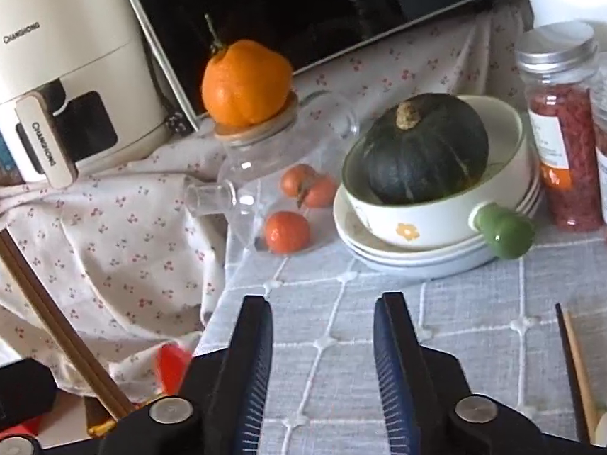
Q1. Hooking the green squash and towing it leftward across the picture would take it which way, away from the centre or toward the centre?
(A) toward the centre
(B) away from the centre
A1. A

Q2. If the image were mistakenly rotated 180 degrees, which side of centre would the green squash land on, right or left?
(A) right
(B) left
A2. B

